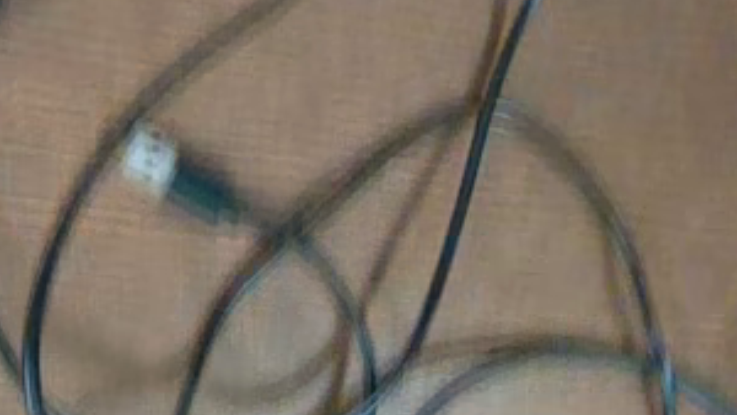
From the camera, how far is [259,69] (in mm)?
220

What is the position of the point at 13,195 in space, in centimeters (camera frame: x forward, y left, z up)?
(19.9, 9.3, 0.3)

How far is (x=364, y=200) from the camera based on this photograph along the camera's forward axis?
9.04 inches

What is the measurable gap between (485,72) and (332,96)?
0.155ft

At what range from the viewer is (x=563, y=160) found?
0.250 m

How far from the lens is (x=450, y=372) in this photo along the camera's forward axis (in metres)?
0.237

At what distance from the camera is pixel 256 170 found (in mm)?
220

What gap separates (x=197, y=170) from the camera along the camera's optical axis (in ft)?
0.704

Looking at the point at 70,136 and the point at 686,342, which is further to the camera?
the point at 686,342

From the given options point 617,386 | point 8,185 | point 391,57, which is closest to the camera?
point 8,185

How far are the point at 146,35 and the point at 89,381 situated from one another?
0.095 metres

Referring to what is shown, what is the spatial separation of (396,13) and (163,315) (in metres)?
0.109

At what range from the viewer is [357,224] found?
22.9cm

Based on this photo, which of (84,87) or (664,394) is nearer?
(84,87)

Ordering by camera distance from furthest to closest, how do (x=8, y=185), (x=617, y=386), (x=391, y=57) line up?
(x=617, y=386)
(x=391, y=57)
(x=8, y=185)

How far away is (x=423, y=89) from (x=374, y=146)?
22 mm

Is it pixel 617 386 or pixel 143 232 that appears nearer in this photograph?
pixel 143 232

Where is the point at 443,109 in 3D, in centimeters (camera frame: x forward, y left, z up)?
(23.8, -2.1, 2.9)

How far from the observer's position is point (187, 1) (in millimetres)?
214

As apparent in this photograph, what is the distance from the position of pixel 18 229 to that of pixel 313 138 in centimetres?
8.4

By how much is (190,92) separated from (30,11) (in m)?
0.048

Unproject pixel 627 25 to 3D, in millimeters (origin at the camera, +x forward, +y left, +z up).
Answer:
(258, -78, 56)

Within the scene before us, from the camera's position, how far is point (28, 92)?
0.657ft
